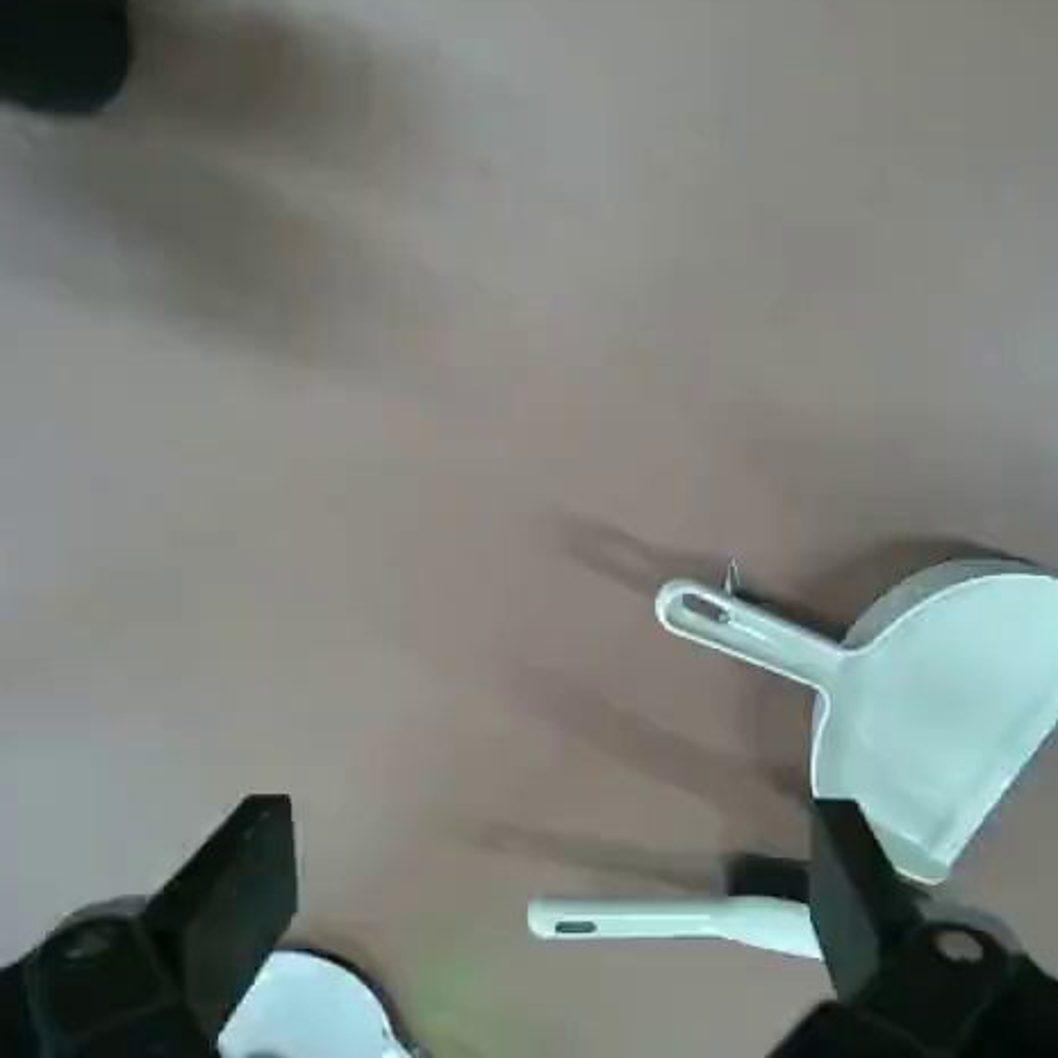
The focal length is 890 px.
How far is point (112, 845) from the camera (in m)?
0.677
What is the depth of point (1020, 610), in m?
0.551
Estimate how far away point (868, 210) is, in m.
0.509
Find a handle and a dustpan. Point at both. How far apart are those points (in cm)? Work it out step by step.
Handle: pixel (733, 626), depth ≈ 53.2 cm
Dustpan: pixel (956, 672), depth ≈ 56.7 cm
Offset in the image plane ≈ 15.3 cm
Depth offset = 56.7 - 53.2 = 3.5 cm
Total distance = √(offset in the image plane² + depth offset²) = √(15.3² + 3.5²) = 15.7 cm
